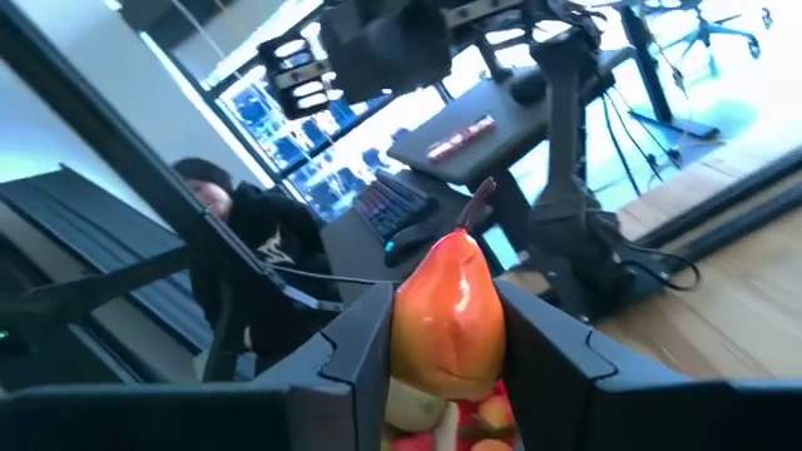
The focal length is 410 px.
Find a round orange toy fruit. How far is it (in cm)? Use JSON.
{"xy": [449, 338], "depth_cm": 8.4}
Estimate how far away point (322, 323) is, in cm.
50.9
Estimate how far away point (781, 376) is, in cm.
36.4
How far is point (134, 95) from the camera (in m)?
3.02
